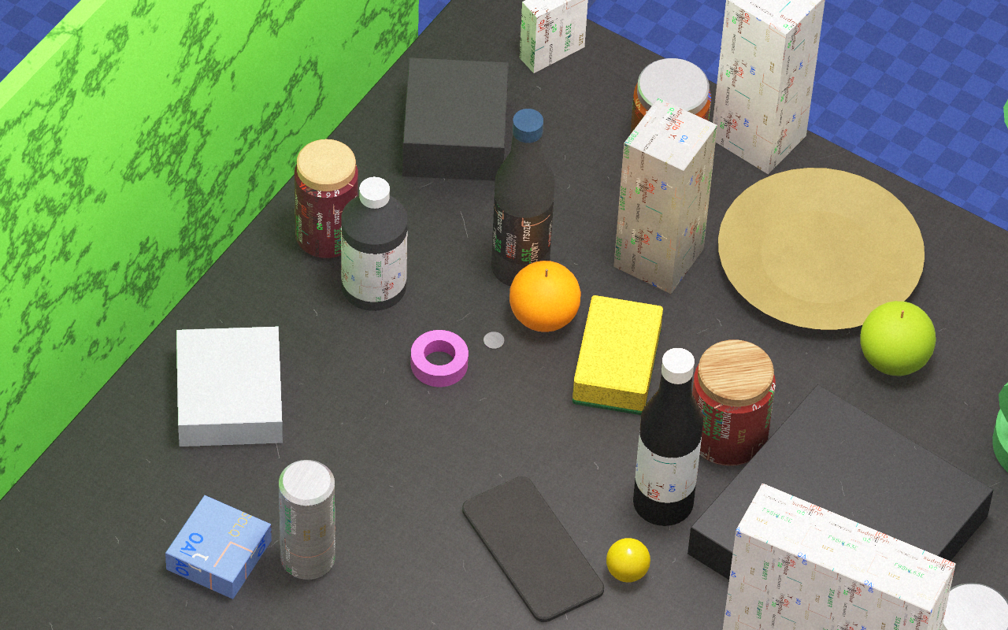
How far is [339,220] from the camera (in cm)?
410.9

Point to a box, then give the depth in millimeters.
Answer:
(551, 31), 4285 millimeters

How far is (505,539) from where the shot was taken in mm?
3944

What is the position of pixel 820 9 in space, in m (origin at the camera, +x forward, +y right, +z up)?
(4.114, 0.323, 0.311)

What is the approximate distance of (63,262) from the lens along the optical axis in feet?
13.297

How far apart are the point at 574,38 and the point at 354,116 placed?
25.2 cm

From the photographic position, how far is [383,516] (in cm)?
396.5

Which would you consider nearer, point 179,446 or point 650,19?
point 179,446

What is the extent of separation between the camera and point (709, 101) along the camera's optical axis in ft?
13.772

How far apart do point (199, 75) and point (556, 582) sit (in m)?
0.656

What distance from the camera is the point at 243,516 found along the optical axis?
12.873 feet

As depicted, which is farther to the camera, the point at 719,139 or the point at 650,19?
the point at 650,19

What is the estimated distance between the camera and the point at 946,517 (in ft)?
12.883

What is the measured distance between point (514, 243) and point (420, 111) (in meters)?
0.211

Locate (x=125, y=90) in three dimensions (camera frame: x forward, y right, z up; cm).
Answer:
(399.2, -37.4, 22.2)

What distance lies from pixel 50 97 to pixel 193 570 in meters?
0.475

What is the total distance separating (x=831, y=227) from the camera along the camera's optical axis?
13.779 ft

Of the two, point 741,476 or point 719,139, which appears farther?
point 719,139
